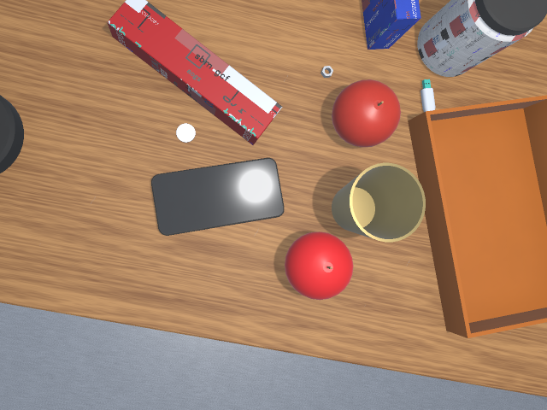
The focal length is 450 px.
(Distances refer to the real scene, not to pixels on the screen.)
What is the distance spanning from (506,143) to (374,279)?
25.5cm

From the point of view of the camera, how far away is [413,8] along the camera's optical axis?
1.684ft

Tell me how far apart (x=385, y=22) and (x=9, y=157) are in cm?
45.7

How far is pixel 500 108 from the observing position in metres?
0.589

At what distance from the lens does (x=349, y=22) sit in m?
0.588

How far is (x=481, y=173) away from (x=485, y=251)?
101 millimetres

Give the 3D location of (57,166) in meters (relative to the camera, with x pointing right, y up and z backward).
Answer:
(-0.252, 0.045, -0.505)

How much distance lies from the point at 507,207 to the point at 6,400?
4.373 feet

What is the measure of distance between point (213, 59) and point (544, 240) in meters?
0.485

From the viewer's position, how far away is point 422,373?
57.1 centimetres

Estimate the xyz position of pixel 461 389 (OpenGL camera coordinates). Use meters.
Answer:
(0.595, -0.585, -1.469)

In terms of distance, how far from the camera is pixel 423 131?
1.840 feet

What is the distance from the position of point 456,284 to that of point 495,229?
11.1 cm

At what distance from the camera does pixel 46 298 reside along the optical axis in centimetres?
49.2

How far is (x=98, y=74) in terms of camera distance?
1.711 feet

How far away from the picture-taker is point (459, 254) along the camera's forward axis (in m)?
0.589

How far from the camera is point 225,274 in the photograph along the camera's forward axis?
0.533m

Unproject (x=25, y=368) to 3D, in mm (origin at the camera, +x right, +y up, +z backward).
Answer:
(-707, -466, -1223)
